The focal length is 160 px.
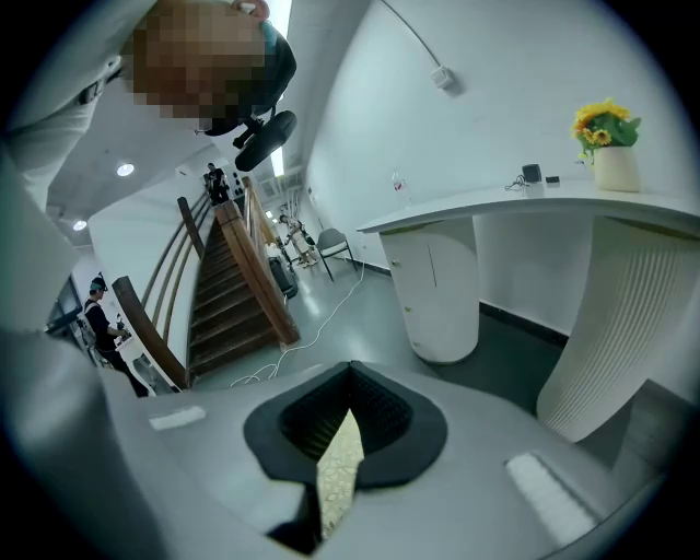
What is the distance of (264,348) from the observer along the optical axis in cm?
148.3

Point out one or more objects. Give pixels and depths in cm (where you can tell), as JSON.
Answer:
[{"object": "tabletop", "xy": [492, 202], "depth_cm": 23.6}, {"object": "ribbed white column", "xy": [623, 329]}]

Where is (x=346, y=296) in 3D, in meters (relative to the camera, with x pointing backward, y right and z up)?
(-1.987, -0.047, -0.218)

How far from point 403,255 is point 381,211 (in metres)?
1.124

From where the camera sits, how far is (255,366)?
1.253 metres

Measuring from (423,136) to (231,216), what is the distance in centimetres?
139.6

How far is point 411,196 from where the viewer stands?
3.553ft

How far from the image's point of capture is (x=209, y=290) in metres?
1.954

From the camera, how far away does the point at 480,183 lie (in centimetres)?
60.4

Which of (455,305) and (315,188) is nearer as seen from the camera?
(455,305)

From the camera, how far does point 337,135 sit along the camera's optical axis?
1507 mm

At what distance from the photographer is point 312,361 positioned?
114.2 cm

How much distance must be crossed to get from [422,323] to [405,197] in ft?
2.095

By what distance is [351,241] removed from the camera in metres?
2.759

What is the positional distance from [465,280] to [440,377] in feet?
1.672

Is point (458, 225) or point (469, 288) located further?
point (469, 288)

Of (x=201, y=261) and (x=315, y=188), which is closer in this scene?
(x=201, y=261)

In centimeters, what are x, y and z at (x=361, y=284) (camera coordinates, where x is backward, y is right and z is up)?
(-215.2, 14.9, -7.7)
